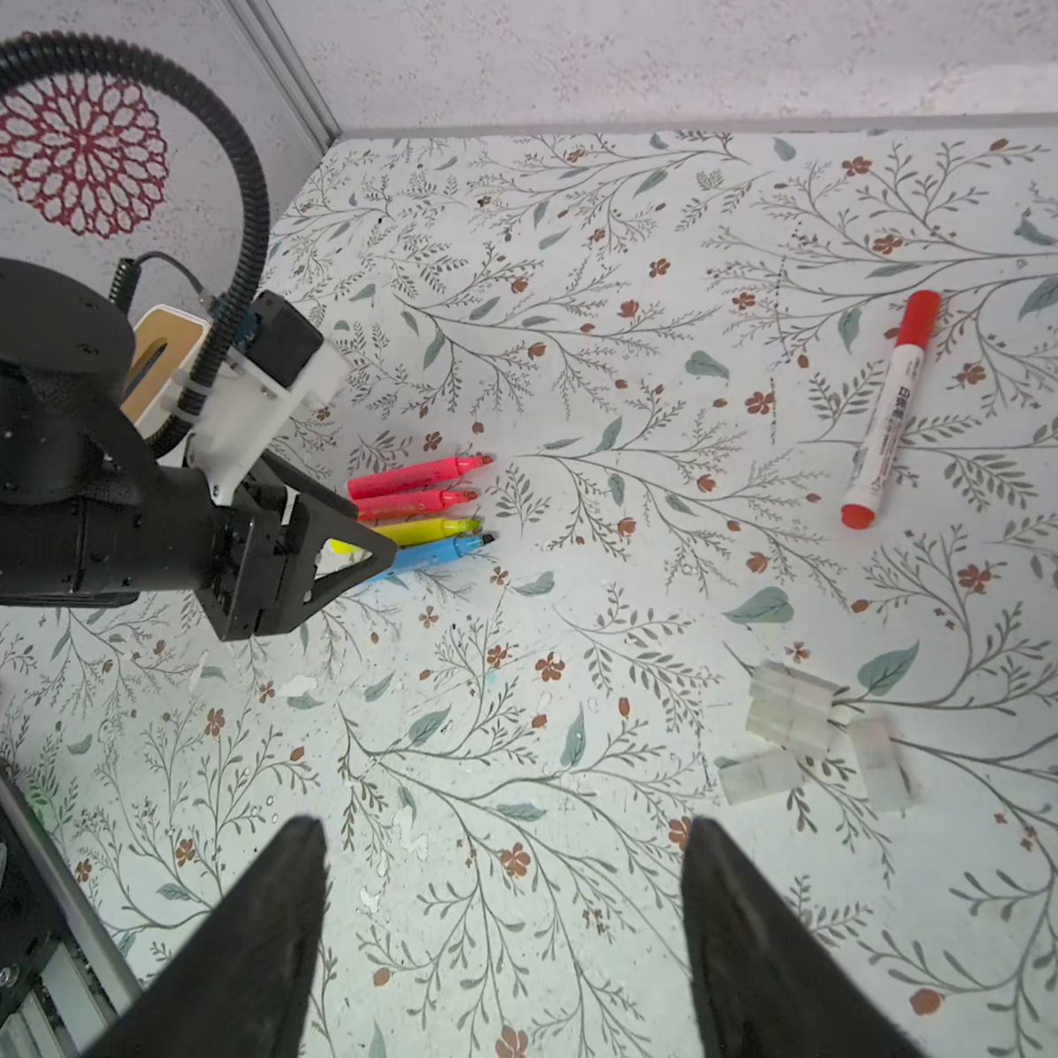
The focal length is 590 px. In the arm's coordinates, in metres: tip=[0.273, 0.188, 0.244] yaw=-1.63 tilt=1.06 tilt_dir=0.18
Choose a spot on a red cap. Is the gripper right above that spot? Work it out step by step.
Red cap: at (923, 302)
Spot straight below the gripper: (692, 878)
Gap right in the image: about 0.179 m
Gap up in the image: about 0.266 m
Image right, in the arm's axes = (cos(yaw), sin(yaw)) = (cos(-1.63), sin(-1.63)) = (-0.059, -0.998)
Image up, in the arm's axes = (-sin(yaw), cos(yaw)) = (0.998, -0.059)
Move = gap right * image right + gap up * image up = 0.179 * (-0.059, -0.998) + 0.266 * (0.998, -0.059) = (0.255, -0.194) m
Target = tip + move = (0.273, 0.188) + (0.255, -0.194) = (0.528, -0.006) m
Length of the move = sqrt(0.255^2 + (-0.194)^2) = 0.320 m
Lined up (within 0.02 m)? 0.320 >= 0.02, so no
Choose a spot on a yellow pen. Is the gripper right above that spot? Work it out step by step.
Yellow pen: at (429, 531)
Spot straight below the gripper: (692, 878)
Gap right in the image: about -0.142 m
Gap up in the image: about 0.199 m
Image right, in the arm's axes = (cos(yaw), sin(yaw)) = (cos(-1.63), sin(-1.63)) = (-0.059, -0.998)
Image up, in the arm's axes = (-sin(yaw), cos(yaw)) = (0.998, -0.059)
Move = gap right * image right + gap up * image up = -0.142 * (-0.059, -0.998) + 0.199 * (0.998, -0.059) = (0.207, 0.130) m
Target = tip + move = (0.273, 0.188) + (0.207, 0.130) = (0.480, 0.318) m
Length of the move = sqrt(0.207^2 + 0.130^2) = 0.244 m
Lined up (within 0.02 m)? 0.244 >= 0.02, so no
